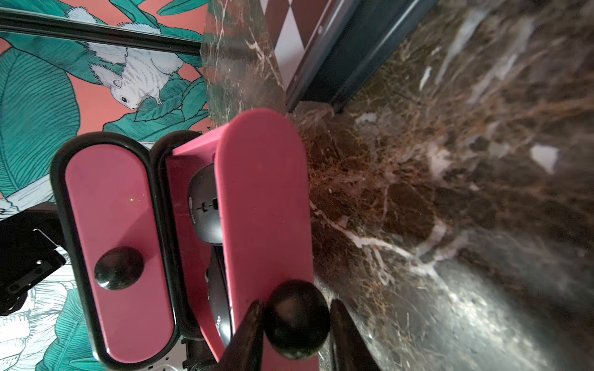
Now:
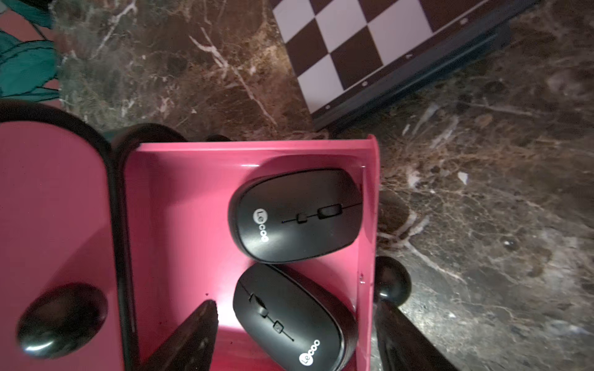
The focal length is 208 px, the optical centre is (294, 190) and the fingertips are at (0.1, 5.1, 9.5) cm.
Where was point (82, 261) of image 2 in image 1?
[137, 231]
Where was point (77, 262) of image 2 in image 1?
[132, 232]
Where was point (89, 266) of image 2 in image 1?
[141, 236]
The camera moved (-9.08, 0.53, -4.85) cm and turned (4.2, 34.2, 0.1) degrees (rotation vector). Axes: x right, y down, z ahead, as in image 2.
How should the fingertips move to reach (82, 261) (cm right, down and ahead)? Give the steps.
Same point in image 1: (137, 231)
Lens distortion: small
With the camera's turn undone = (137, 231) rotated by (-4.2, -34.2, -0.1) degrees = (-341, 325)
Parallax in x = -341 - 82 = -423 px
Pixels from centre = -341 - 294 = -635 px
Depth = (focal length · move right - pixels from centre · move ahead) / parallax = (208 · (-9.08) - (-635) · (-4.85)) / (-423) = (-1888.64 - 3079.75) / (-423) = -4968.39 / (-423) = 11.7 cm
Right of the camera ≈ -11.9 cm
Down from the camera ≈ 3.7 cm
Offset = (right, down, depth) - fingertips = (-11.9, 3.7, 11.7) - (0.1, 5.1, 9.5) = (-12.0, -1.4, 2.2) cm
Would closing now pinch that exact spot? no
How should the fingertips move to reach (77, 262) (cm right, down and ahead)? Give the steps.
Same point in image 1: (132, 232)
Lens distortion: small
With the camera's turn undone = (132, 232) rotated by (-4.2, -34.2, -0.1) degrees = (-375, 332)
Parallax in x = -375 - 77 = -452 px
Pixels from centre = -375 - 294 = -669 px
Depth = (focal length · move right - pixels from centre · move ahead) / parallax = (208 · (-9.08) - (-669) · (-4.85)) / (-452) = (-1888.64 - 3244.65) / (-452) = -5133.29 / (-452) = 11.4 cm
Right of the camera ≈ -11.9 cm
Down from the camera ≈ 3.6 cm
Offset = (right, down, depth) - fingertips = (-11.9, 3.6, 11.4) - (0.1, 5.1, 9.5) = (-12.0, -1.5, 1.9) cm
Would closing now pinch that exact spot? no
